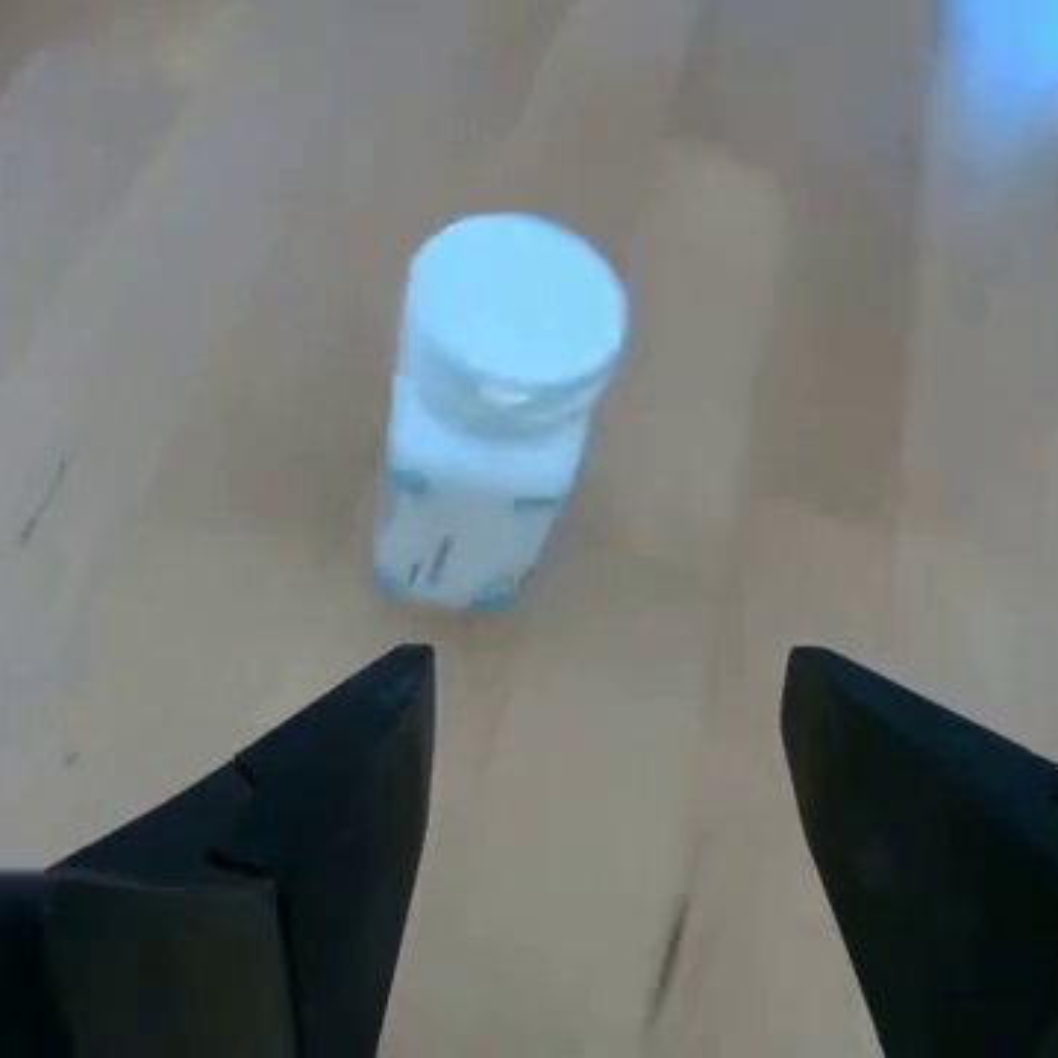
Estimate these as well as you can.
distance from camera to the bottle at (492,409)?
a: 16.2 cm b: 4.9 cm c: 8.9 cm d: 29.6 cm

a

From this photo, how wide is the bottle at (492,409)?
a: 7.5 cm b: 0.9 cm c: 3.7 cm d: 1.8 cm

c

